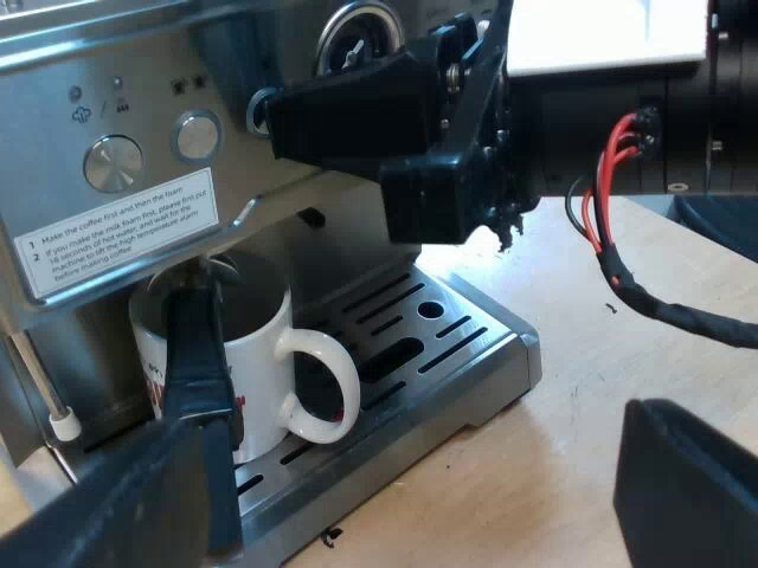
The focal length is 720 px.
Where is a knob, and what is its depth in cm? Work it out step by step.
Pixel: (114, 166)
Opposite edges: (84, 163), (142, 163)
Apparent span = 142 - 84 = 58 px
Physical span ≈ 1.8 cm
Depth = focal length × physical span / apparent span = 720 × 1.8 / 58 = 22.3 cm
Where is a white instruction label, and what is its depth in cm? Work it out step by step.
Pixel: (64, 253)
Opposite edges: (24, 269), (215, 199)
Apparent span = √((215 - 24)² + (269 - 199)²) = 203 px
Physical span ≈ 6.8 cm
Depth = focal length × physical span / apparent span = 720 × 6.8 / 203 = 24.1 cm
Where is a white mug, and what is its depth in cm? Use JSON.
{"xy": [262, 340], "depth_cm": 35.3}
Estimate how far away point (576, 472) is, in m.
0.482
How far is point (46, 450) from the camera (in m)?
0.406
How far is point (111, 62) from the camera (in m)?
0.211
